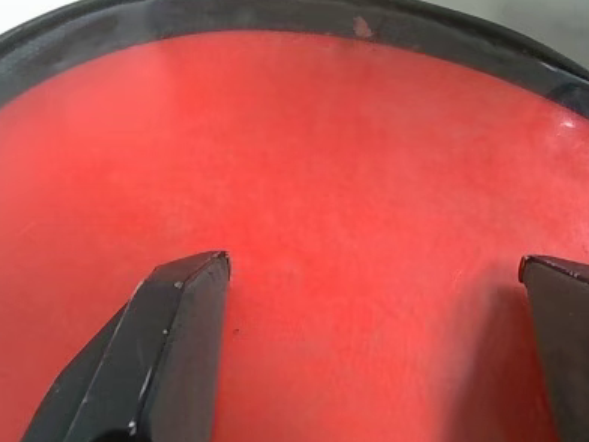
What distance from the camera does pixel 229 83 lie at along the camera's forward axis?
0.138 meters

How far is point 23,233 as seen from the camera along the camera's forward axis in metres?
0.114

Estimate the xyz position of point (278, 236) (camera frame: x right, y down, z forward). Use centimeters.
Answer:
(-0.3, 0.3, 11.6)

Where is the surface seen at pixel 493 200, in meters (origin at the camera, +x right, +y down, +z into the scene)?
(0.041, -0.004, 0.119)

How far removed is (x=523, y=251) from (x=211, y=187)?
6.4 cm

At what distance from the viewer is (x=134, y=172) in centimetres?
12.4

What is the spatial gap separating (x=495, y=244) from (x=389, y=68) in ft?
0.177

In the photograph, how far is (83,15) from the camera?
0.482 ft

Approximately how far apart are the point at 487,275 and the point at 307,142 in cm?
4.9

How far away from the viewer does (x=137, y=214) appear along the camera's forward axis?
0.387 ft

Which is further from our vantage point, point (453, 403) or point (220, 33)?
point (220, 33)

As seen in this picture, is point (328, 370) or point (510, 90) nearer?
point (328, 370)

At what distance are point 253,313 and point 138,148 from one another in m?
0.047

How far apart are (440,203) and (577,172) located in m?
0.031

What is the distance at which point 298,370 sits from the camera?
100 mm

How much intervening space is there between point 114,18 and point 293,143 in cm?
5.8

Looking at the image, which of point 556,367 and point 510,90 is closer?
point 556,367

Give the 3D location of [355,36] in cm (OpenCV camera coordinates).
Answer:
(1.5, -4.7, 14.7)

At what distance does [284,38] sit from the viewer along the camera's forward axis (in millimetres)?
146

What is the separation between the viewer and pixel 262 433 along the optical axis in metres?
0.094

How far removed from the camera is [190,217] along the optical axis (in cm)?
11.8
